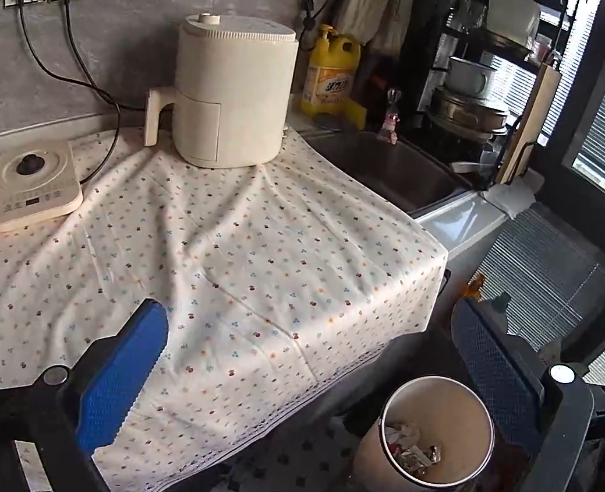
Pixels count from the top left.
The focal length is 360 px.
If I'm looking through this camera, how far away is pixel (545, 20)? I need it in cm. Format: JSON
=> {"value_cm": 59.0}
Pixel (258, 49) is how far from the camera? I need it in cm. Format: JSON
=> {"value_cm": 49.7}
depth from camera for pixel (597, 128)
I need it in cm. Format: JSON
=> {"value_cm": 65.6}
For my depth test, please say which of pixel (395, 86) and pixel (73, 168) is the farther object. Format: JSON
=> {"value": "pixel (395, 86)"}
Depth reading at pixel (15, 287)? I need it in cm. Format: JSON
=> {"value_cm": 35.1}
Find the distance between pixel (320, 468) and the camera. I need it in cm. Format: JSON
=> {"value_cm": 108.3}
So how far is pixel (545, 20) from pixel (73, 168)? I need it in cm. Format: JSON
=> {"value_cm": 107.7}
